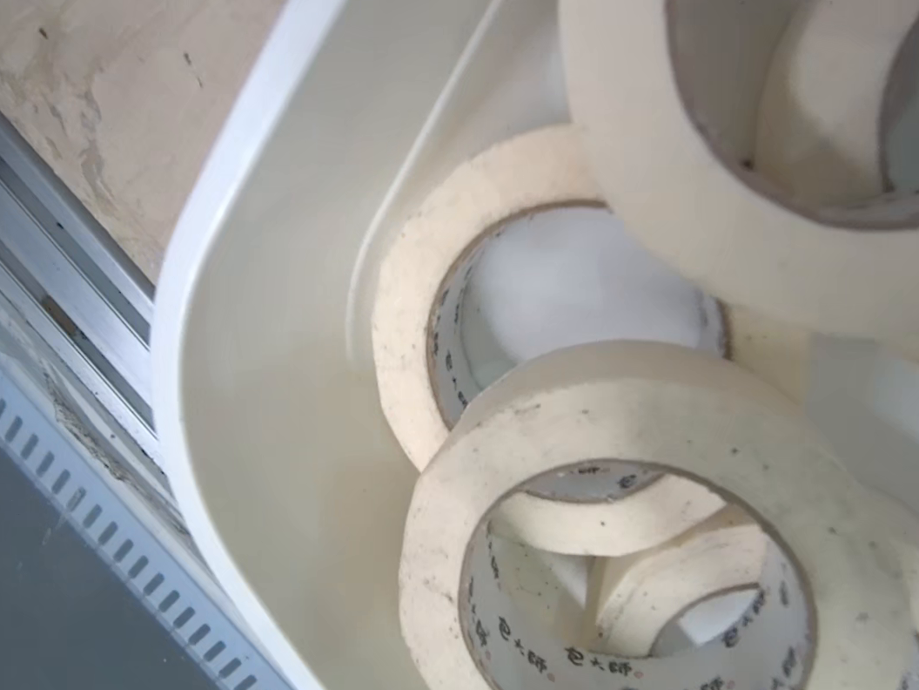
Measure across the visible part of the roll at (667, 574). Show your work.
True span ≈ 10.7 cm
Opposite edges: (399, 586), (894, 564)
Apparent span = √((894 − 399)² + (586 − 564)²) = 495 px
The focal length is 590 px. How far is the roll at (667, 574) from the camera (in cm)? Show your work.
Distance from the camera = focal length × true span / apparent span = 590 × 10.7 / 495 = 12.8 cm
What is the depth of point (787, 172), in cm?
13.5
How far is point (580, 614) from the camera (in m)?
0.19
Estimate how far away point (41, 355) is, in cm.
27.6
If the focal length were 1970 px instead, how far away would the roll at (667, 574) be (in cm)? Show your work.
Distance from the camera = focal length × true span / apparent span = 1970 × 10.7 / 495 = 42.6 cm
